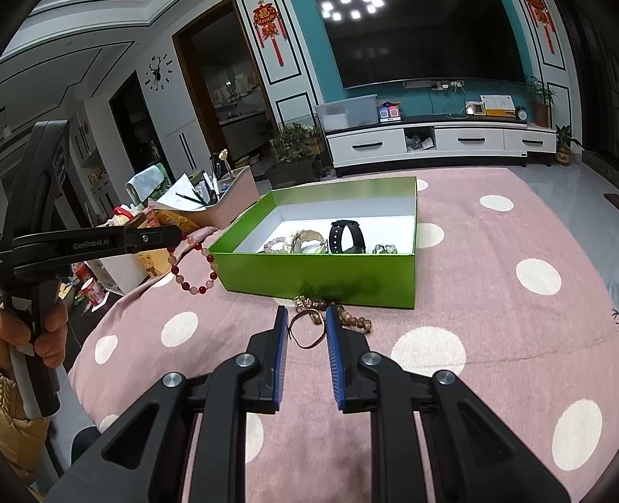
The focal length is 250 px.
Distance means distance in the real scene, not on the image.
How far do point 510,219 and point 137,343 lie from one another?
0.652m

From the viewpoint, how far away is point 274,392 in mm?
67

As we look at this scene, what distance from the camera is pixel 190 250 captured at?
53.0 centimetres

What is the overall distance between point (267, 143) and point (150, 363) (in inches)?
161.22

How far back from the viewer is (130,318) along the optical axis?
37.1cm

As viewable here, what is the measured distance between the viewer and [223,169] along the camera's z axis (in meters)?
0.649

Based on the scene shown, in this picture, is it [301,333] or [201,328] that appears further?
[201,328]

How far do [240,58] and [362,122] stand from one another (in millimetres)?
3145

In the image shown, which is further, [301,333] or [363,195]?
[363,195]

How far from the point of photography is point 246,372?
2.83 inches

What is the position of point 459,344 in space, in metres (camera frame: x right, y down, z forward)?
(0.144, 0.090, 0.191)

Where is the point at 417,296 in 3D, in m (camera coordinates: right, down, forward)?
(0.123, 0.051, 0.258)

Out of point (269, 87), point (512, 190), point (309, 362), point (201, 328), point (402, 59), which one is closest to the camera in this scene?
point (309, 362)

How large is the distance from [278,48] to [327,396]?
2428 mm

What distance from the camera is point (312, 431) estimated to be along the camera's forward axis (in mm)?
167

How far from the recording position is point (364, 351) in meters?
0.084

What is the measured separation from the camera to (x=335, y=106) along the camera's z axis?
1.628 metres

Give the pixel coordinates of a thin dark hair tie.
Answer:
(306,330)
